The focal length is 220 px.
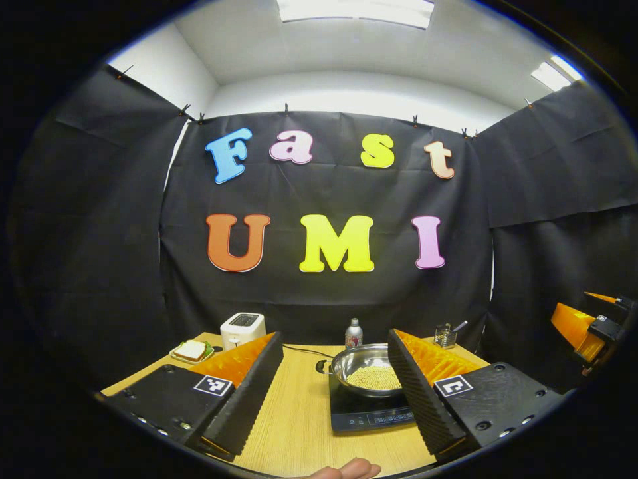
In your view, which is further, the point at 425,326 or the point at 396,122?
the point at 396,122

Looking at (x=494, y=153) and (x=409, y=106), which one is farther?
(x=409, y=106)

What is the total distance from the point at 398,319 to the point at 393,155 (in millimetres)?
927

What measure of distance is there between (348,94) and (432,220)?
1055 mm

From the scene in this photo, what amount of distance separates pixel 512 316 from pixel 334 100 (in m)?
1.724

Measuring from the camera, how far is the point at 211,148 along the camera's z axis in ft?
3.063

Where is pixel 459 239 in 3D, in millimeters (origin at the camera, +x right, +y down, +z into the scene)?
(679, -5, 870)

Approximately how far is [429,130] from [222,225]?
51.43 inches

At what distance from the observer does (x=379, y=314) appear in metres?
0.883

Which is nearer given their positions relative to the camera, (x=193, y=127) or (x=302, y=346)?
(x=302, y=346)

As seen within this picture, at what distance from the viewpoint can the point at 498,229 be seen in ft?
2.656

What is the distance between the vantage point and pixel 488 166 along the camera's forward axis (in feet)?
2.907

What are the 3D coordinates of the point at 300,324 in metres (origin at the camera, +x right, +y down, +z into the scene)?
(-0.092, 0.429, 0.882)

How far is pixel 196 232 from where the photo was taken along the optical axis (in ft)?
2.898

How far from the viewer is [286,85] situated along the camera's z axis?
108.5cm

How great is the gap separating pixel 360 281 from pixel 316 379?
0.529 m

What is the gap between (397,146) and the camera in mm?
992

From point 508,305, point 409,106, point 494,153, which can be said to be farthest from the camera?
point 409,106

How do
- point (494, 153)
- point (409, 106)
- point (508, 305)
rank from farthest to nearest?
point (409, 106), point (494, 153), point (508, 305)

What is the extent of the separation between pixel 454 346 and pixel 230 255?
1.008 m

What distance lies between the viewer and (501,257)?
77.2 centimetres

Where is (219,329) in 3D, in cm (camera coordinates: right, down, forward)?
(-47.8, 47.0, 83.8)

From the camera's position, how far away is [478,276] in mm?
797
